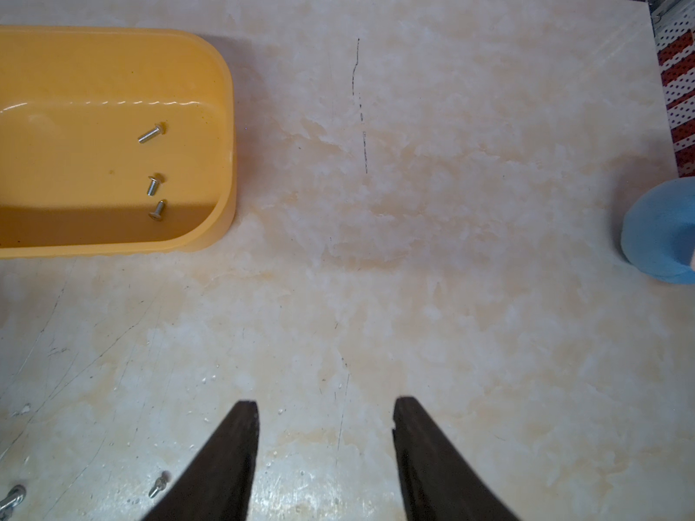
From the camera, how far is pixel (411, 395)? Its depth is about 26.6 cm.
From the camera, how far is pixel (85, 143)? Its depth is about 24.9 cm.
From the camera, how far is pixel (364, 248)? Its depth is about 28.2 cm.
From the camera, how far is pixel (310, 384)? Its depth is about 25.3 cm.
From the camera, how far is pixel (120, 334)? Its depth is about 23.3 cm.
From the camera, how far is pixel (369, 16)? Its depth is about 32.7 cm.
